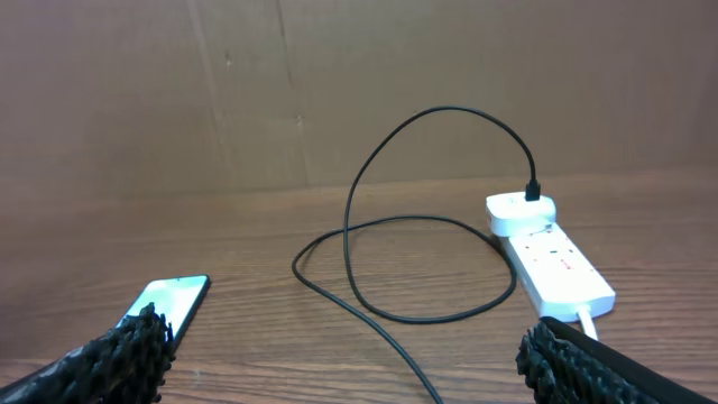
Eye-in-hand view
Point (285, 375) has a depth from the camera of 300 mm.
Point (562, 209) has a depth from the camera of 486 mm.
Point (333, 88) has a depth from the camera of 579 mm.
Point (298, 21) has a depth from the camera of 544 mm.
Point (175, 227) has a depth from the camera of 571 mm.
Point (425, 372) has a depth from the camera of 287 mm.
